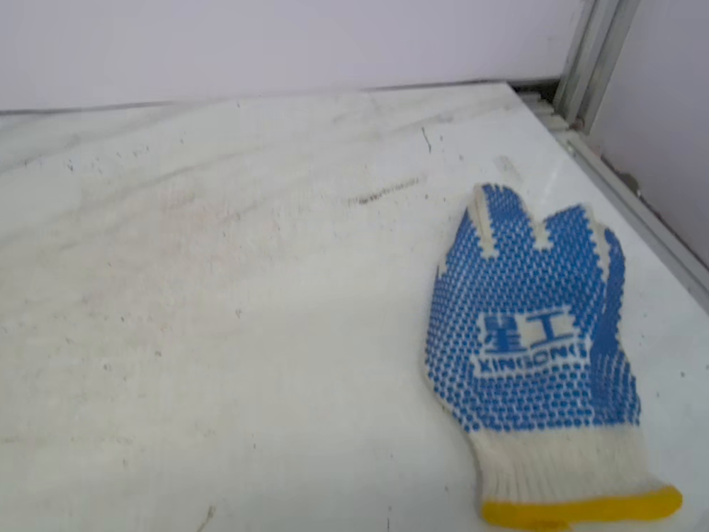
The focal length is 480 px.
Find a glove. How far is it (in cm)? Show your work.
Location: (528, 364)
Endpoints: (431, 385), (618, 340)
Span in pixels = sqrt((618 - 431)**2 + (385 - 340)**2) = 192 px
Actual span ~ 9.2 cm
Depth = focal length * actual span / span in pixels = 480 * 9.2 / 192 = 23.0 cm
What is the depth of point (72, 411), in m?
0.23
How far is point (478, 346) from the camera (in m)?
0.23
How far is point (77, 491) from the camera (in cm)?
20.3
